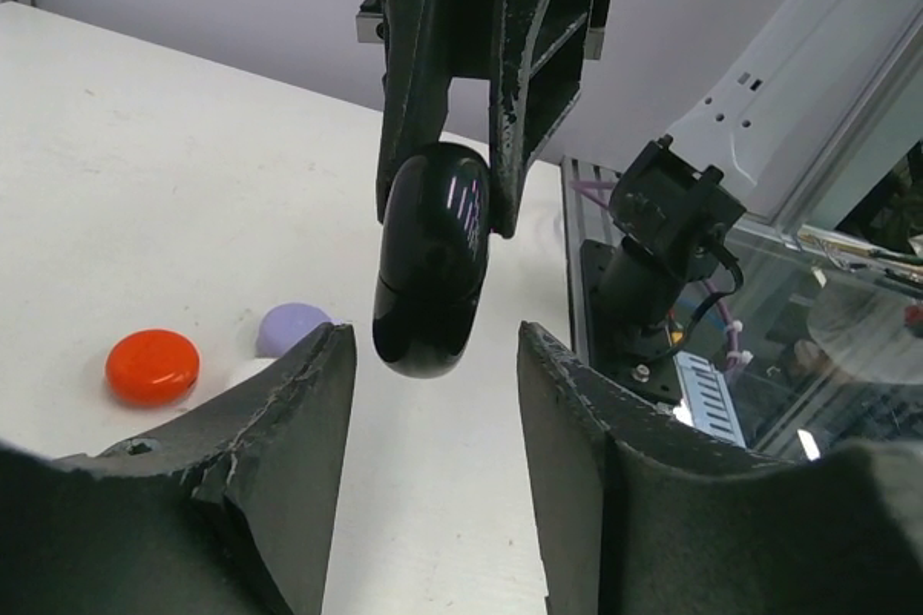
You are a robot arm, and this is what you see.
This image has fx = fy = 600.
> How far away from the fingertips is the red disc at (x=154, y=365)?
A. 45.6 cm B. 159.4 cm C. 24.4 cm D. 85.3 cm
C
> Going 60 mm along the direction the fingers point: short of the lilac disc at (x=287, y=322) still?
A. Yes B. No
A
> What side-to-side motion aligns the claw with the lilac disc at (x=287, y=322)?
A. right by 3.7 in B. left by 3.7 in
B
